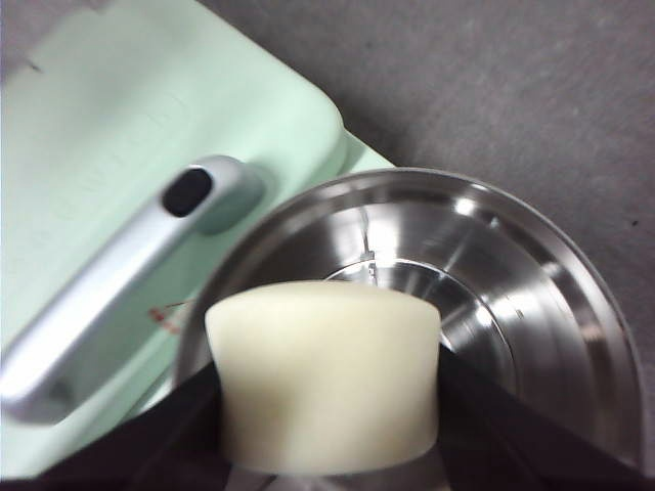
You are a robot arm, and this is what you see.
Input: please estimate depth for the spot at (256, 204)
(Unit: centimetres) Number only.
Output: 22.7
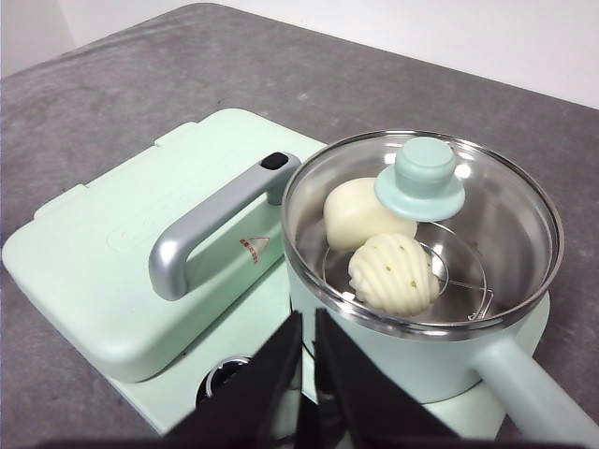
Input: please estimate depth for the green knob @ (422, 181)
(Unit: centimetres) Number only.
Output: 21.4
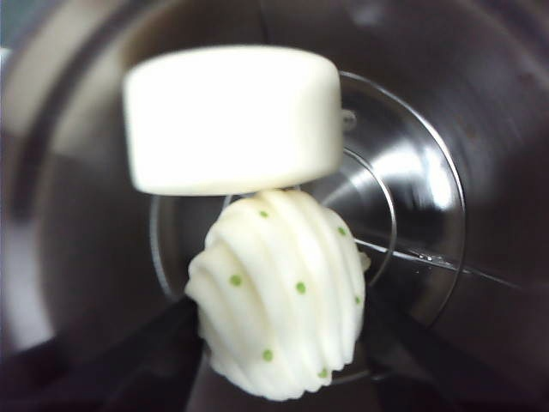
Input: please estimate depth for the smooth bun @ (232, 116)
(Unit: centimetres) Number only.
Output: 9.3
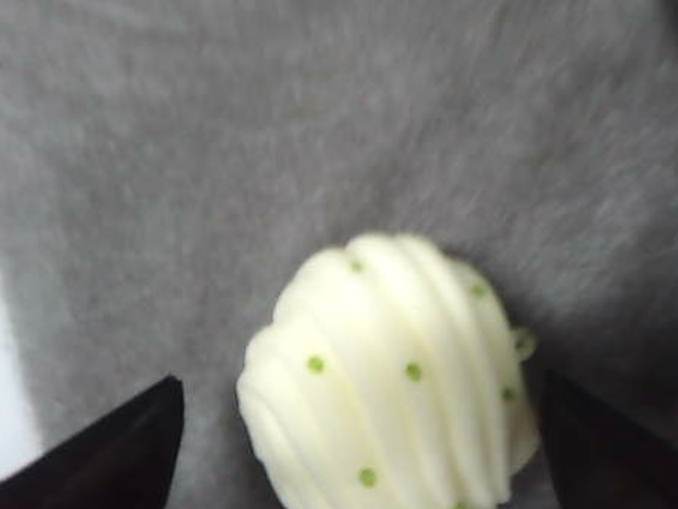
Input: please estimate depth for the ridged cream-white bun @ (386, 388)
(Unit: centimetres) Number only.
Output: 11.0
